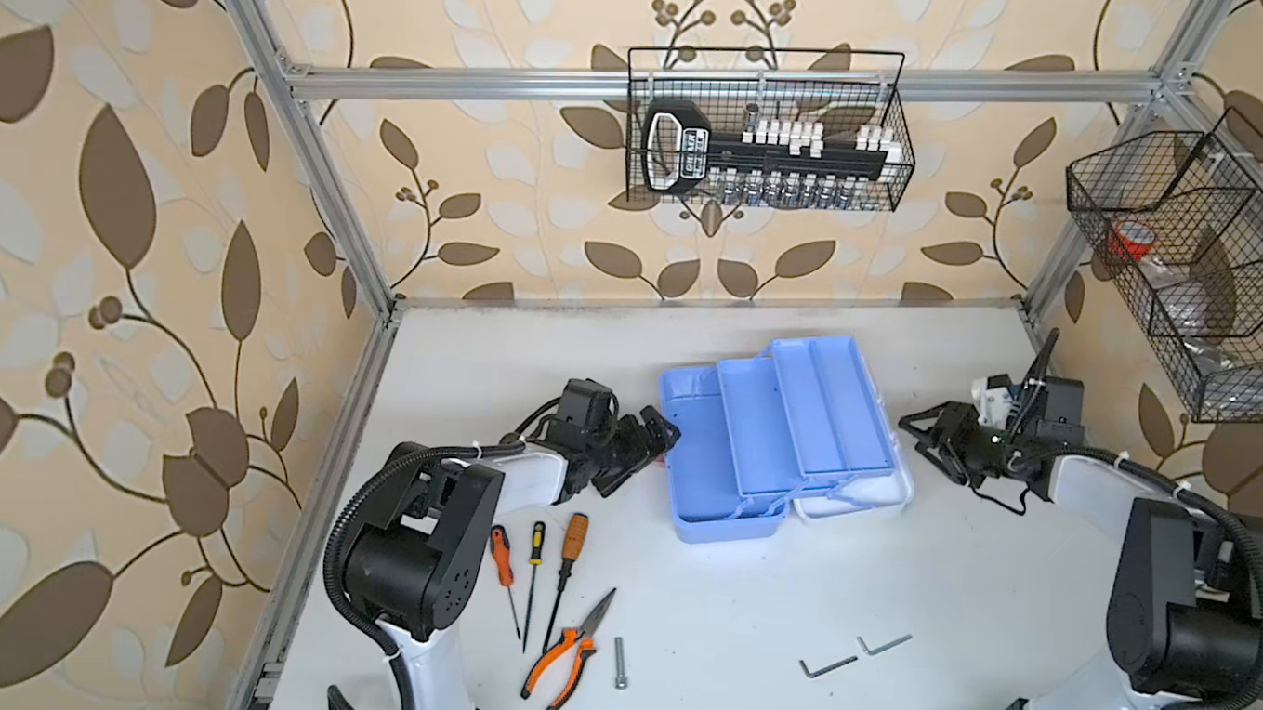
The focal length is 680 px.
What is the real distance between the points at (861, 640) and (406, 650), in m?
0.560
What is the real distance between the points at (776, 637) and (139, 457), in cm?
74.7
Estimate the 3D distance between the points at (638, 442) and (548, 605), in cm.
24.2
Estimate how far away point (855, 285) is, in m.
1.241
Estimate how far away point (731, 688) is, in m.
0.825
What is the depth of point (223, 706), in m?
0.845
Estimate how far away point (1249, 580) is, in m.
0.478
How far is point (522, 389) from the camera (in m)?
0.794
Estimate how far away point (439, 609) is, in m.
0.503
